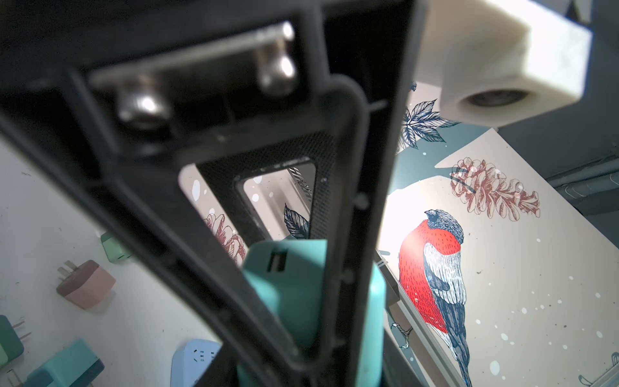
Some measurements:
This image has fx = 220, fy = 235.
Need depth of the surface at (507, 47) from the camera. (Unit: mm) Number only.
65
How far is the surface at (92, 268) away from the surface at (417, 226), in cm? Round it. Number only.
70
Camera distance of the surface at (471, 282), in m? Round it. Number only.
0.58
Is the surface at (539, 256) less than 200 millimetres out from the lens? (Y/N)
N
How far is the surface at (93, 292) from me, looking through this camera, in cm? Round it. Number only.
29
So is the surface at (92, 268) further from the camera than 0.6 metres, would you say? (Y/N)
N
